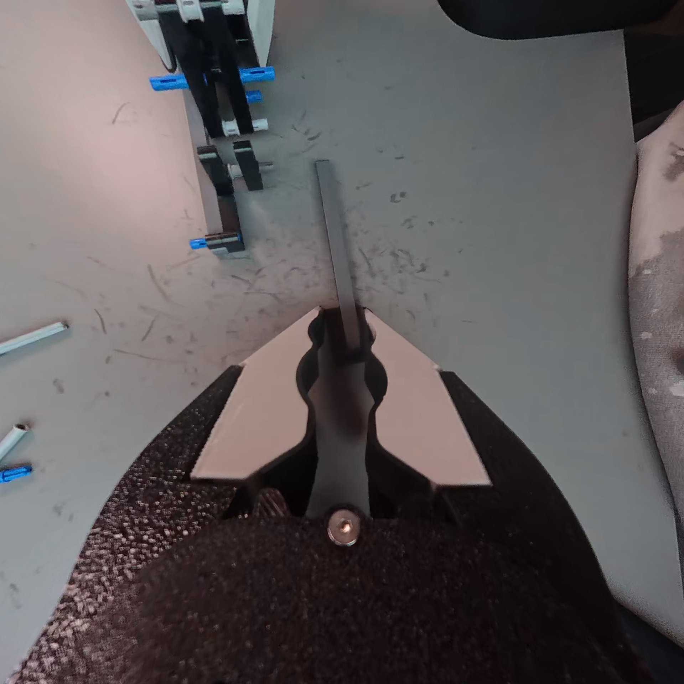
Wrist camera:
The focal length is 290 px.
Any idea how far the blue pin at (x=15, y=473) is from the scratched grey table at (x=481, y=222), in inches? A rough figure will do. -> 11
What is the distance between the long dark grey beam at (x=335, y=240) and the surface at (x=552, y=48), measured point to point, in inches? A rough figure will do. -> 8
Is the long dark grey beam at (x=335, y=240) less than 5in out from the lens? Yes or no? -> no
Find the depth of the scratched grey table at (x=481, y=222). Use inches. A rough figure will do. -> 7
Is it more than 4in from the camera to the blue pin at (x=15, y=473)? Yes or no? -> yes
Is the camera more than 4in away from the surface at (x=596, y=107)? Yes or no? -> yes
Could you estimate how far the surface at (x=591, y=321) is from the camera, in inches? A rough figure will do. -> 6
